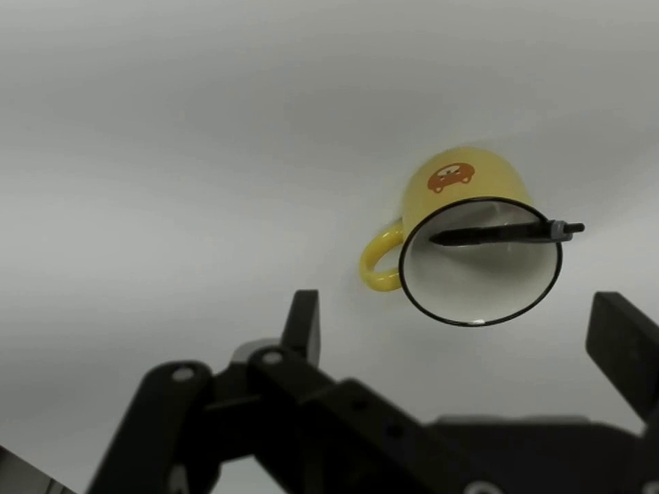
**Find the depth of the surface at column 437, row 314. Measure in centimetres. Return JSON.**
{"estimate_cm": 31.8}

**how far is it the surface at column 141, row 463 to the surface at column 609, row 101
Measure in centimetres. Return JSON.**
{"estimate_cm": 34.0}

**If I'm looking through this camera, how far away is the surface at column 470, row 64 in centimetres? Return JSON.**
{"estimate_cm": 31.1}

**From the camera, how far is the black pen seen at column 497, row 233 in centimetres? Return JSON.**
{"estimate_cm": 30.5}

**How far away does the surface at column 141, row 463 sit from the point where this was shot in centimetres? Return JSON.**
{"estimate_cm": 8.6}

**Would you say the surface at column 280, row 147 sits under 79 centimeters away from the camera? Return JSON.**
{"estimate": true}

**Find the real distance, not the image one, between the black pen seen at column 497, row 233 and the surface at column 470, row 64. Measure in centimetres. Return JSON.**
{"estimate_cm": 10.7}

